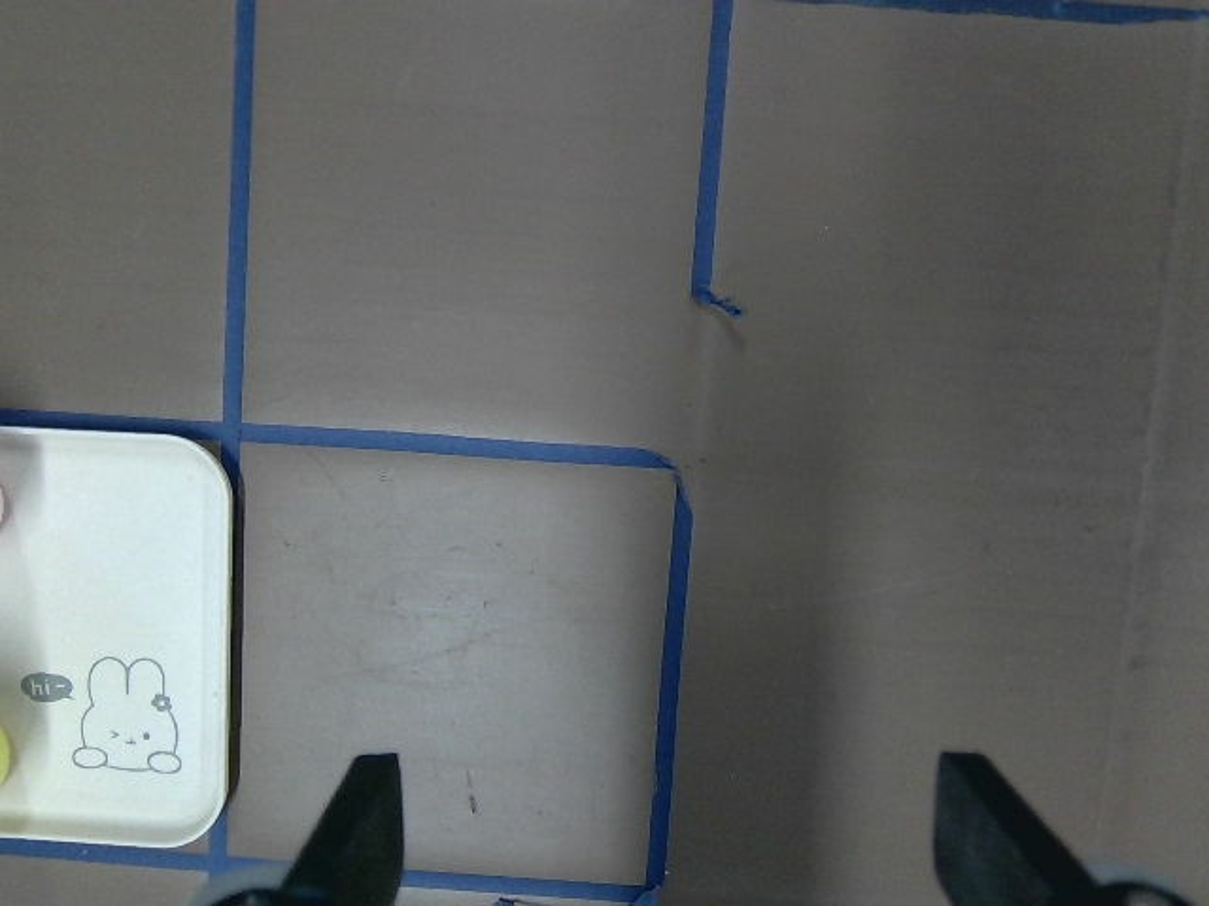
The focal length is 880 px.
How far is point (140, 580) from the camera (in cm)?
46.9
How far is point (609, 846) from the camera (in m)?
0.479
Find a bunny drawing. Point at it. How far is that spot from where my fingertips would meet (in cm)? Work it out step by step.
Where the fingertips would meet: at (677, 770), depth ≈ 16.0 cm
Bunny drawing: at (127, 727), depth ≈ 47.6 cm
Forward = object depth − fingertip depth = 47.6 − 16.0 = 31.6 cm
Right of the fingertips ≈ -27.5 cm
Down from the fingertips ≈ 9.0 cm
Straight-line distance = √(forward² + right² + down²) = √(31.6² + (-27.5)² + 9.0²) = 42.8 cm
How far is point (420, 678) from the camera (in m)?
0.473
